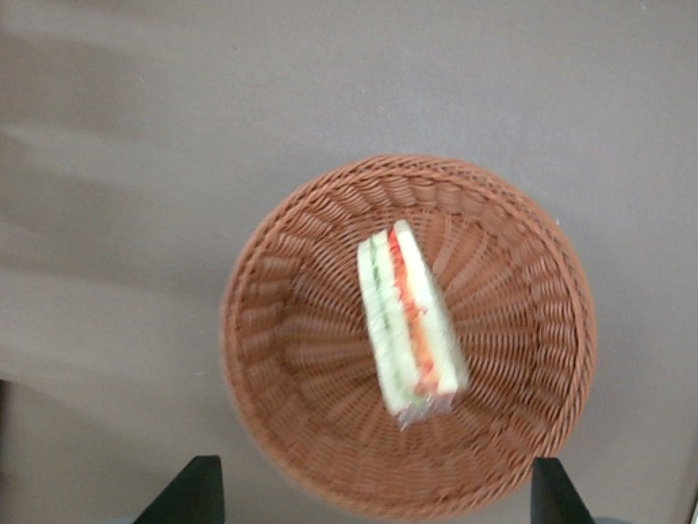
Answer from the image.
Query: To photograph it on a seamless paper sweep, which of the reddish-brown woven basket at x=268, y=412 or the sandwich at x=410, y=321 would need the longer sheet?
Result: The reddish-brown woven basket
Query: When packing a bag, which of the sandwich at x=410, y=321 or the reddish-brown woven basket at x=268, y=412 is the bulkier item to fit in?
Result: The reddish-brown woven basket
